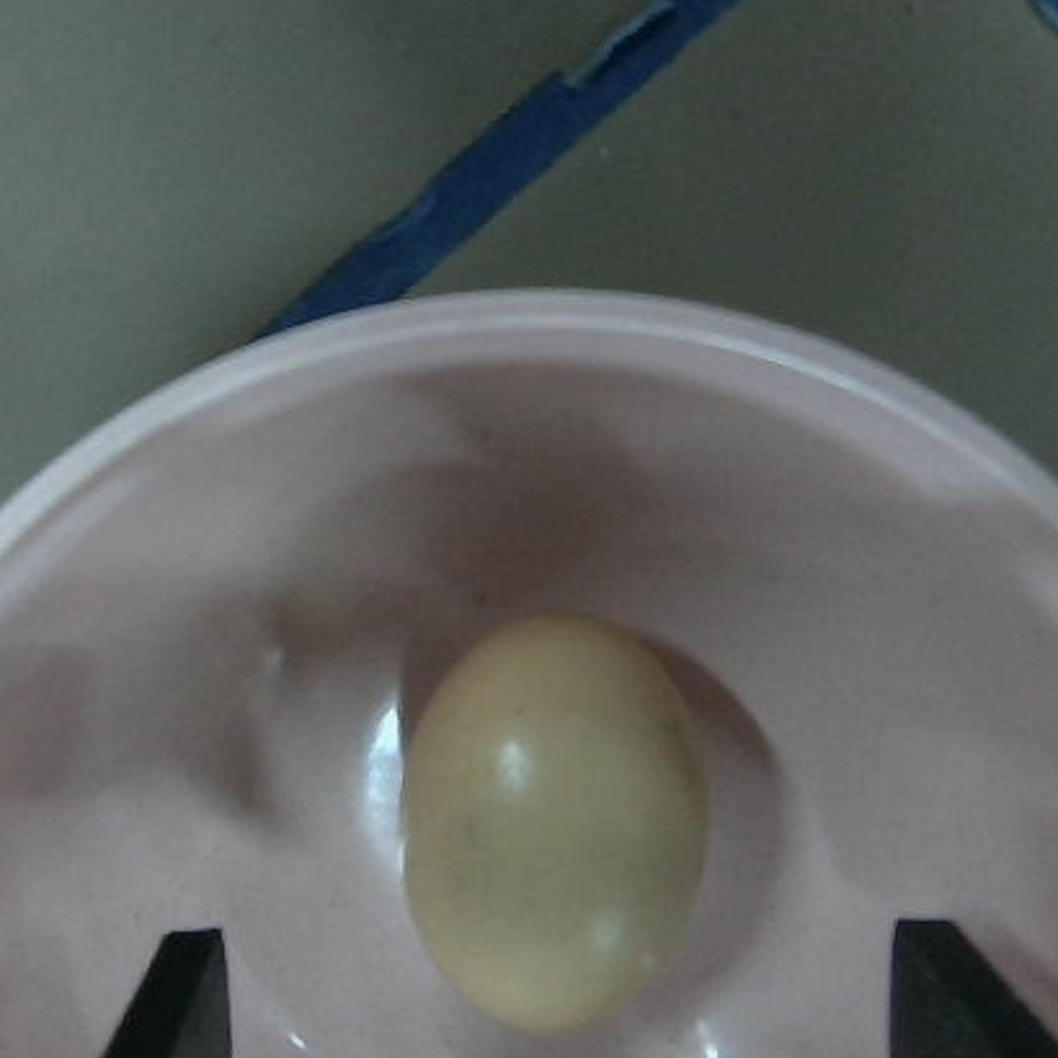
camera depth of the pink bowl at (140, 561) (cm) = 13.6
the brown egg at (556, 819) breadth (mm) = 40
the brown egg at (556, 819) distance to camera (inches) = 5.8
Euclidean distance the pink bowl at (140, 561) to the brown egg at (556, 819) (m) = 0.059
